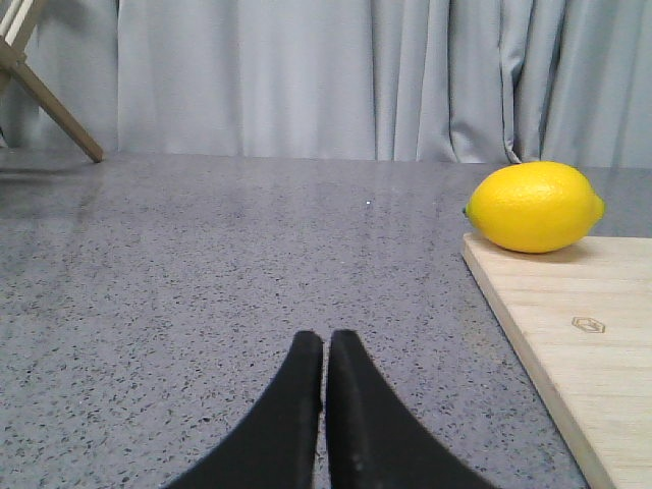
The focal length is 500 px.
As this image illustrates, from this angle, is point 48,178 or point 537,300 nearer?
point 537,300

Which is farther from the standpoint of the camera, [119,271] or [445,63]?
[445,63]

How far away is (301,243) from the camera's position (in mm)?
431

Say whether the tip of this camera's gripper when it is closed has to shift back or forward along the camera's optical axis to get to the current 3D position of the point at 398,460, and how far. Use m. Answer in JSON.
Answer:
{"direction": "back", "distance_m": 0.049}

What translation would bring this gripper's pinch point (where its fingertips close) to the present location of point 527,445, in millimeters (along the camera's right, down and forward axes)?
(89, 65, 107)

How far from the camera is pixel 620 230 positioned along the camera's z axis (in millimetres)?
479

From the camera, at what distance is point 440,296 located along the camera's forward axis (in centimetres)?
34.7

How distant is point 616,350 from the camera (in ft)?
0.861

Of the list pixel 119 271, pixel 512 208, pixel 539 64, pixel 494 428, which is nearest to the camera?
pixel 494 428

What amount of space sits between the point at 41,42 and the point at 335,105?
401 mm

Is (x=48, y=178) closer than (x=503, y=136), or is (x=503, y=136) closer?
(x=48, y=178)

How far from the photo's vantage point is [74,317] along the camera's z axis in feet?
1.029

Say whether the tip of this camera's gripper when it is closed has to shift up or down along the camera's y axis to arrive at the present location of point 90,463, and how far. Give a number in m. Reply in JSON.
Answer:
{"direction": "down", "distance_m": 0.066}

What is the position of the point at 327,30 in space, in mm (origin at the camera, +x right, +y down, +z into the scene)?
(1, -257, 669)

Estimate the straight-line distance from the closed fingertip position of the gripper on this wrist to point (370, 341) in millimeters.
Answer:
184

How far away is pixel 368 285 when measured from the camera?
361 millimetres

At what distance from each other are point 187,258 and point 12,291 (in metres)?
0.118

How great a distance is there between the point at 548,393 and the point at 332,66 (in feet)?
1.776

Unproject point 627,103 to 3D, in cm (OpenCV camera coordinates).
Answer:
(42.2, -17.0, 71.3)

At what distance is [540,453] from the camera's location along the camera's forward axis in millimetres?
219

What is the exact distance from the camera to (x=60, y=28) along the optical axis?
0.671 meters

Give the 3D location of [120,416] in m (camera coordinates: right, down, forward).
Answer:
(-0.096, 0.089, 0.235)

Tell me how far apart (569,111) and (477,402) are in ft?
1.848

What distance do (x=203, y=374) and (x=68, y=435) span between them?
65mm

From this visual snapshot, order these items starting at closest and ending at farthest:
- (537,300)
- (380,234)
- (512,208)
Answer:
(537,300)
(512,208)
(380,234)

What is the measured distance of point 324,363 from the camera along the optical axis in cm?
20.4

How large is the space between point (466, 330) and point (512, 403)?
64 mm
